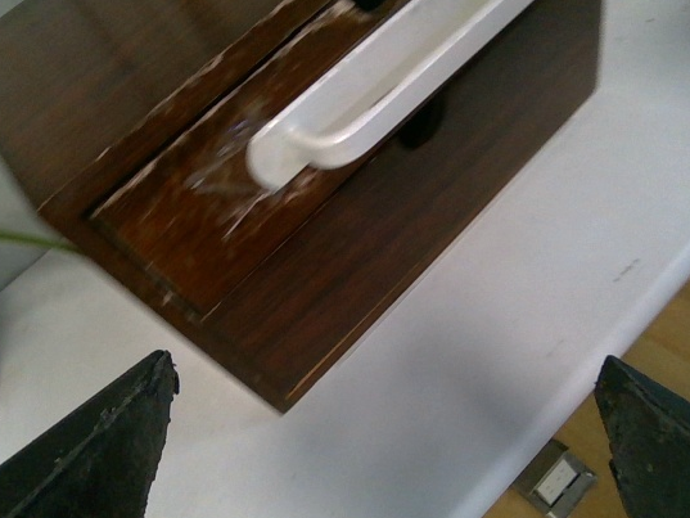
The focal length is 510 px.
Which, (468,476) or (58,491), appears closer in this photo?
(58,491)

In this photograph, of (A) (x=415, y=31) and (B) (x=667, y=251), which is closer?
(A) (x=415, y=31)

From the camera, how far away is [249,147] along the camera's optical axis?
0.726ft

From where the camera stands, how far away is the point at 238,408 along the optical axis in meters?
0.355

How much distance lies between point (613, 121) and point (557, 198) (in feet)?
0.268

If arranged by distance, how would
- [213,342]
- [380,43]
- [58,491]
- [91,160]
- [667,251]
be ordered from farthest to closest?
[667,251] > [213,342] > [380,43] > [91,160] > [58,491]

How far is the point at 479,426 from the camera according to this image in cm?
29.3

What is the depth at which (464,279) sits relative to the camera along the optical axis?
353mm

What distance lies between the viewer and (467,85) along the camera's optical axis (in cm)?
29.4

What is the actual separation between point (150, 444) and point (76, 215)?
130mm

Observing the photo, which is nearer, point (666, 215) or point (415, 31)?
point (415, 31)

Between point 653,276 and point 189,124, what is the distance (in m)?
0.274

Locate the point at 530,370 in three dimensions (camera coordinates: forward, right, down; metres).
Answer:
(0.302, 0.109, 0.066)

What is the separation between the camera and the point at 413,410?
311mm

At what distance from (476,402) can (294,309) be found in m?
0.120

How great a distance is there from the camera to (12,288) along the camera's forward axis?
544 mm

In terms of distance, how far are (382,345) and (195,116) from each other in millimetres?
201

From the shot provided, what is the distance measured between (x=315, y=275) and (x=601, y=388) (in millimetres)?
203

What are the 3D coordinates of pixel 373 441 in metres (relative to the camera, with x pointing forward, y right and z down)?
(0.309, 0.017, 0.111)

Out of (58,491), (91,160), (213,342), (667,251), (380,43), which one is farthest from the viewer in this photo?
(667,251)

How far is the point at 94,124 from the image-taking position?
20.7cm

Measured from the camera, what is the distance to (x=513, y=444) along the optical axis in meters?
0.281

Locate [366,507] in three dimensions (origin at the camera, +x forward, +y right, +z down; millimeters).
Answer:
(288, 12, 142)
